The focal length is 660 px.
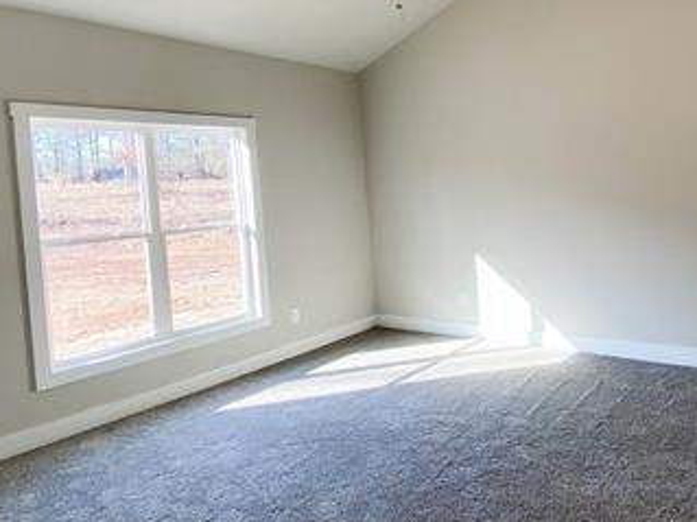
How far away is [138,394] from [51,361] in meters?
0.65

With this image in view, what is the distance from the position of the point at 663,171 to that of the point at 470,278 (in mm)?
1915

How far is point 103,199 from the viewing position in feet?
15.3

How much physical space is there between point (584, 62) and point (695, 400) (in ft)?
8.24

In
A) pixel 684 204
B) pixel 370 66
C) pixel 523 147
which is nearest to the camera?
pixel 684 204

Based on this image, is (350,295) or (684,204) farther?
(350,295)

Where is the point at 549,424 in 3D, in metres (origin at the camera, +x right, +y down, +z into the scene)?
(1.17, 0.93, 3.80)

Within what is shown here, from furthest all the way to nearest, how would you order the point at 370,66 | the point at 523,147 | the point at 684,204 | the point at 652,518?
1. the point at 370,66
2. the point at 523,147
3. the point at 684,204
4. the point at 652,518

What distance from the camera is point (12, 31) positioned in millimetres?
4041

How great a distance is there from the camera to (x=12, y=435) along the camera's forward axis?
4215mm

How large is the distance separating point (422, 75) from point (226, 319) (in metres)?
2.64

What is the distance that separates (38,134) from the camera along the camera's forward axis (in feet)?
14.1

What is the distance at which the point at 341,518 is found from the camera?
10.0ft

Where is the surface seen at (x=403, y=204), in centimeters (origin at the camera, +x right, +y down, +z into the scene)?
(53, -54, 614)

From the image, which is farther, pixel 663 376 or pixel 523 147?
pixel 523 147

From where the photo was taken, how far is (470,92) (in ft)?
17.8

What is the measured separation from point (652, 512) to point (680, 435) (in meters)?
0.86

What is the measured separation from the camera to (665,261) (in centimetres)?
453

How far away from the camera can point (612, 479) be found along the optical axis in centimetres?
309

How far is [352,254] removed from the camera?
631 cm

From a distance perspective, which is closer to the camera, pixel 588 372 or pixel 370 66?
pixel 588 372

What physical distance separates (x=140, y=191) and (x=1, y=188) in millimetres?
946

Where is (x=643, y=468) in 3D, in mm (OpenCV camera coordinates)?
(1429, 993, 3157)
